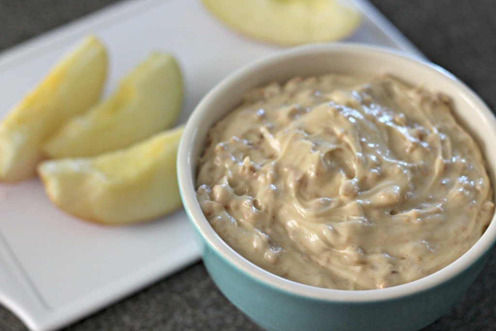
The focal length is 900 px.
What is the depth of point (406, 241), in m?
0.32
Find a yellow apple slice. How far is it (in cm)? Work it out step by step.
Pixel: (117, 181)
Edges: (47, 193), (175, 172)
Size in the image = √((175 − 47)² + (193 − 172)²) = 130 px
Physical size ≈ 5.6 cm
Distance from the camera = focal length × physical size ÷ size in the image = 900 × 5.6 ÷ 130 = 38.8 cm
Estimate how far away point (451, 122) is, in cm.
35.8
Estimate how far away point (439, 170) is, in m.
0.34
